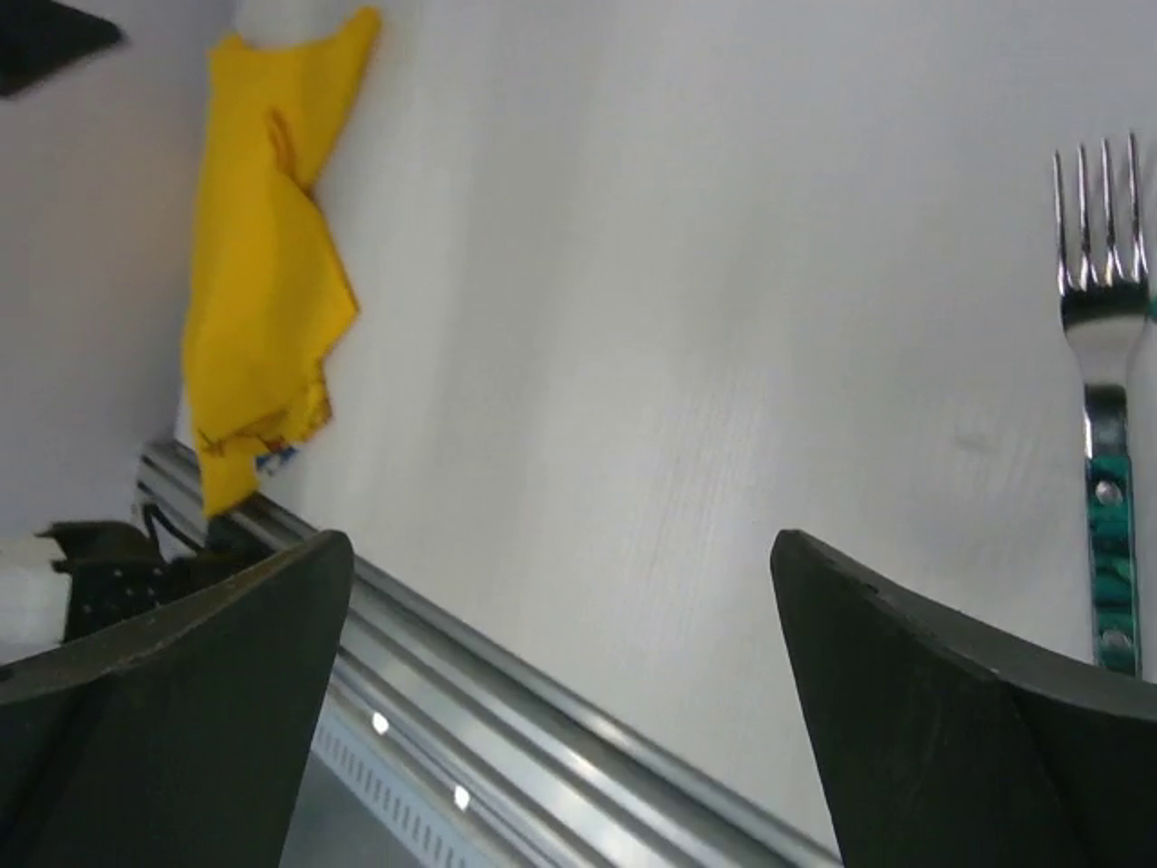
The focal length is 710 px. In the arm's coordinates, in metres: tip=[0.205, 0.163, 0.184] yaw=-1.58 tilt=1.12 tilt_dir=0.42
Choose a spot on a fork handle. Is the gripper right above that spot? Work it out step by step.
Fork handle: at (1107, 471)
Spot straight below the gripper: (845, 520)
Offset right in the picture ≈ 0.085 m
Offset up in the picture ≈ 0.017 m
Picture right, in the arm's axes = (cos(yaw), sin(yaw)) = (cos(-1.58), sin(-1.58)) = (-0.009, -1.000)
Picture up, in the arm's axes = (-sin(yaw), cos(yaw)) = (1.000, -0.009)
Move = offset right · picture right + offset up · picture up = 0.085 · (-0.009, -1.000) + 0.017 · (1.000, -0.009) = (0.016, -0.085) m
New position = tip + move = (0.205, 0.163) + (0.016, -0.085) = (0.221, 0.078) m
Distance to move = √(0.016² + (-0.085)²) = 0.086 m
Lined up (within 0.02 m)? 0.086 ≥ 0.02, so no
